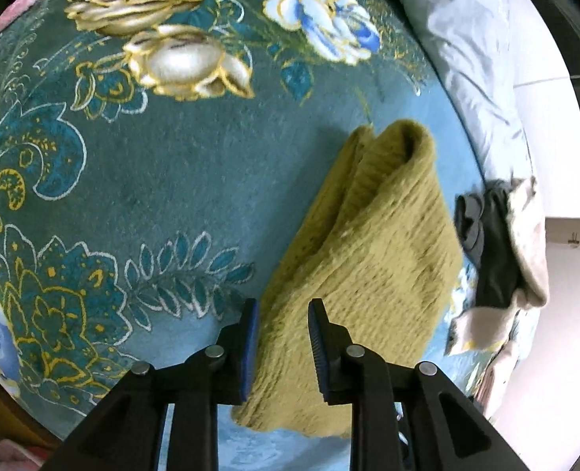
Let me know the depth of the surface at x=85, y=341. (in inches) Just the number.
5.1
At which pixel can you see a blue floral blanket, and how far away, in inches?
x=156, y=178, 6.3 inches
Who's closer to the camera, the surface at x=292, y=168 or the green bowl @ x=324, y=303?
not in frame
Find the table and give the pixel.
no table in view
